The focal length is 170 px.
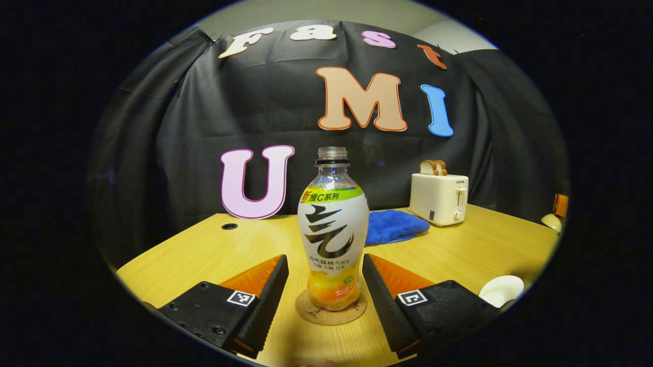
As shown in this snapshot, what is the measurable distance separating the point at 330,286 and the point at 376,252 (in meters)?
0.203

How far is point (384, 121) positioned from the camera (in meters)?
0.556

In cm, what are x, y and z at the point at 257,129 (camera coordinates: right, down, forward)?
(-24.5, -23.3, 51.1)

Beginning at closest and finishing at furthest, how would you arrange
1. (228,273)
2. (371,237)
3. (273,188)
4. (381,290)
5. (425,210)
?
(381,290) < (228,273) < (371,237) < (425,210) < (273,188)

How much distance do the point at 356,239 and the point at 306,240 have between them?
37 mm

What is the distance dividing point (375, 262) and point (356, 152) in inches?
19.54

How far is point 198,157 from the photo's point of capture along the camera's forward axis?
1.577ft

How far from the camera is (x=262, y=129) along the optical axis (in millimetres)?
514

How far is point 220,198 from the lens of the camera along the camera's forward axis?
0.524 meters

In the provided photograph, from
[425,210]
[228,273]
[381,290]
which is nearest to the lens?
[381,290]

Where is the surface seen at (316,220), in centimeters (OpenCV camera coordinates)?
(-0.7, 2.6, 10.8)

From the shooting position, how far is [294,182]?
1.827 ft

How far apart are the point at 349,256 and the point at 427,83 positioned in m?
0.916

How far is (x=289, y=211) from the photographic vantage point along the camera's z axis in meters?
0.573

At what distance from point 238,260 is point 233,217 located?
12.57 inches

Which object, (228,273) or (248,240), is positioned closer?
(228,273)

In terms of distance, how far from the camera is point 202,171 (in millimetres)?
493

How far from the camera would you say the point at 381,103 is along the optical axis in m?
0.543

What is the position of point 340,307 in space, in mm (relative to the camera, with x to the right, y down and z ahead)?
(15, 147, 129)

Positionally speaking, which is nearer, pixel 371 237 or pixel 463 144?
pixel 371 237

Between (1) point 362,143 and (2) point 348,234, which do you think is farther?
(1) point 362,143

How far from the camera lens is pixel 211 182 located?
0.508 m

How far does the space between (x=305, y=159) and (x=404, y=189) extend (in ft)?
1.358
